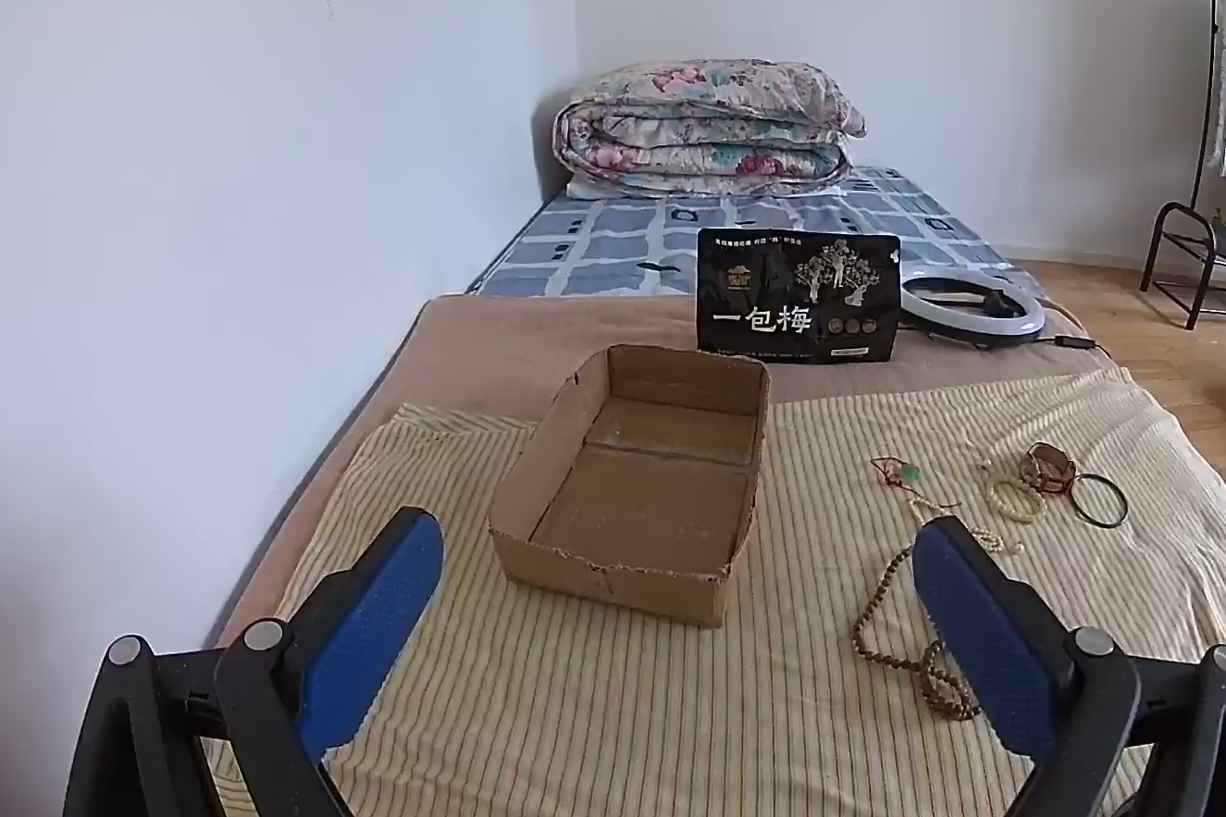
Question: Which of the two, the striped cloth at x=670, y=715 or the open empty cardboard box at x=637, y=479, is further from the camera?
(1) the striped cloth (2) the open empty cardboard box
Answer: 2

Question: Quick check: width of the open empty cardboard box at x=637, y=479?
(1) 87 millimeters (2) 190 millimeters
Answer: 2

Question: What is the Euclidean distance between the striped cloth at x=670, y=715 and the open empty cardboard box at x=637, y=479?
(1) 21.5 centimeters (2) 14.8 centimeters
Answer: 1

